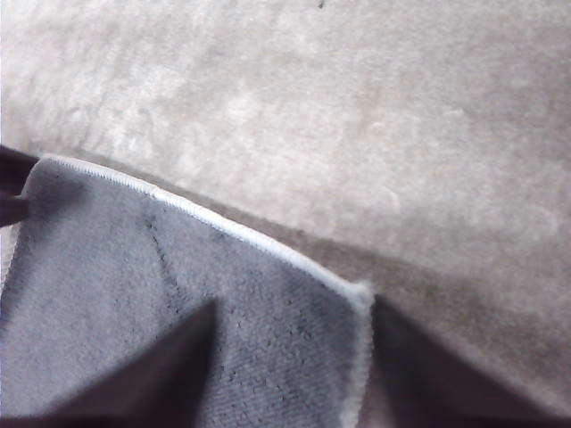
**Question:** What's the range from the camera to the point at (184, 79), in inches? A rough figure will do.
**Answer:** around 9 in

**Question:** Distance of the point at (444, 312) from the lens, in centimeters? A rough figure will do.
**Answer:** around 12 cm

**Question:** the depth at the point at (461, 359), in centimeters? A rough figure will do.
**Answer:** around 9 cm

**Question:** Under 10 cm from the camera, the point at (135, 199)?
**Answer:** no

